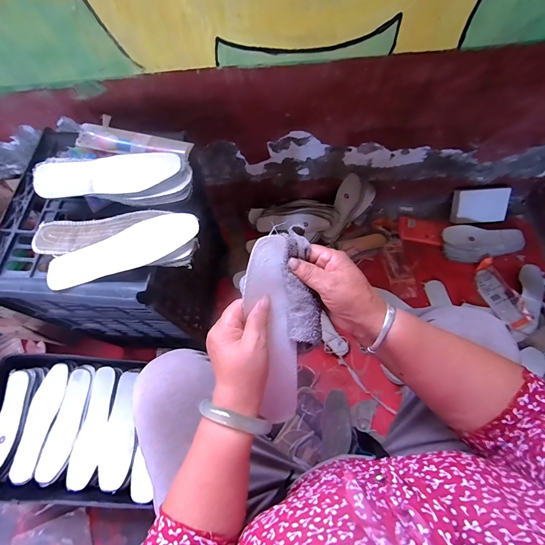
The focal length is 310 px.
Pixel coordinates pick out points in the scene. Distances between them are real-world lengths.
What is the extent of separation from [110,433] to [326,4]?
92.1 cm

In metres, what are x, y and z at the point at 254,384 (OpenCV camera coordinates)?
(-0.017, 0.107, 0.293)

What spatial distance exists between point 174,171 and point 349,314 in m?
0.35

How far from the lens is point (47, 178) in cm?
47.3

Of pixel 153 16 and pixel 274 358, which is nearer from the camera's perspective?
pixel 274 358

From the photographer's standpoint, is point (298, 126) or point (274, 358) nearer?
point (274, 358)

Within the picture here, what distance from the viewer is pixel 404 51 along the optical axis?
588 mm

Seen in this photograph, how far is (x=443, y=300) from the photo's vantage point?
34.90 inches

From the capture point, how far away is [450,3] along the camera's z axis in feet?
1.74

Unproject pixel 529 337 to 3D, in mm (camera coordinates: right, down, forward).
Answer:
(689, 174, 826)

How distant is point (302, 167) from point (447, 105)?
1.190 ft

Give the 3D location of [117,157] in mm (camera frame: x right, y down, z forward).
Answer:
(-251, -185, 498)

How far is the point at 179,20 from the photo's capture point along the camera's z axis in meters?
0.53

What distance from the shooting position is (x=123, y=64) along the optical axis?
58.1cm

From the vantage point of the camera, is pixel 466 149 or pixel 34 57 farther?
pixel 466 149

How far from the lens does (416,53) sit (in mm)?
579

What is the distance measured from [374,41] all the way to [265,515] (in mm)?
725

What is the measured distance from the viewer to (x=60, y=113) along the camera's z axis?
0.66 m

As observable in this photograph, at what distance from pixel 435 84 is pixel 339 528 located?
0.77 m

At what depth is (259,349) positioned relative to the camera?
300mm

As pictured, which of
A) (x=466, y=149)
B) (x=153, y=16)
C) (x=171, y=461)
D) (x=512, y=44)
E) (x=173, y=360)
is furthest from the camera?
(x=466, y=149)

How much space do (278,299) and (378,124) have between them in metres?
0.60

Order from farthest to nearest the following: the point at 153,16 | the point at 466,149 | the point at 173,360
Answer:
1. the point at 466,149
2. the point at 153,16
3. the point at 173,360
